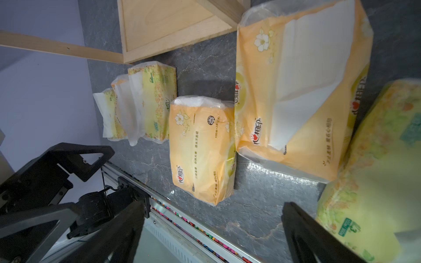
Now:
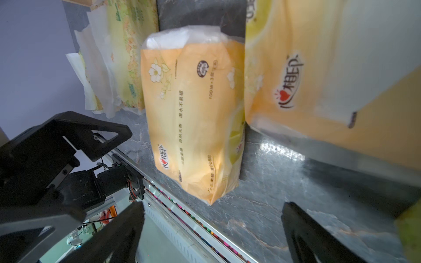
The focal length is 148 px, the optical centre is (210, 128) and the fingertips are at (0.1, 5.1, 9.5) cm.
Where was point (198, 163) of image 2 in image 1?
[207, 177]
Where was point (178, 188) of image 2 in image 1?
[185, 202]
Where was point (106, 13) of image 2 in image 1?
[142, 76]
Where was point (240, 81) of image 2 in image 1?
[232, 129]
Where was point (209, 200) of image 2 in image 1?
[214, 202]
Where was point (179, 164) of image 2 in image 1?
[194, 179]
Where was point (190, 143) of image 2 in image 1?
[202, 163]
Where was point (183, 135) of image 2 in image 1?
[197, 159]
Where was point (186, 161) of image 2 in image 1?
[199, 176]
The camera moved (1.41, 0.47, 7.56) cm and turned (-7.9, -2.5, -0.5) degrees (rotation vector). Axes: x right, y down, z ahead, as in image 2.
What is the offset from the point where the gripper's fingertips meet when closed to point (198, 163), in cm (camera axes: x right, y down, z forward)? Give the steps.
Match in image 1: (207, 177)
Lens distortion: small
With the camera's turn undone = (207, 177) rotated by (7.9, 2.5, 0.5) degrees = (213, 155)
Shift in x = 213 - 198 = 15 px
Pixels from centre = 213 - 210 = 3 px
Depth = (focal length × move right - pixels from centre × move ahead) / shift = (148 × 1.41 - 3 × 7.56) / 15 = (208.68 - 22.68) / 15 = 186 / 15 = 12.4 cm
Right of the camera ≈ -1.0 cm
Down from the camera ≈ 2.7 cm
From the fingertips = (right, down, depth) - fingertips = (-1.0, 2.7, 12.4) - (0.1, 5.1, 9.5) = (-1.1, -2.4, 2.9) cm
Is that point where the fingertips would close? no
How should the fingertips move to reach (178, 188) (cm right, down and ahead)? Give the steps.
Match in image 1: (185, 202)
Lens distortion: small, but non-square pixels can throw off triangulation
Estimated depth ≈ 24.9 cm
Right of the camera ≈ -5.5 cm
Down from the camera ≈ 9.5 cm
From the fingertips = (right, down, depth) - fingertips = (-5.5, 9.5, 24.9) - (0.1, 5.1, 9.5) = (-5.6, 4.4, 15.4) cm
Is that point where the fingertips would close? no
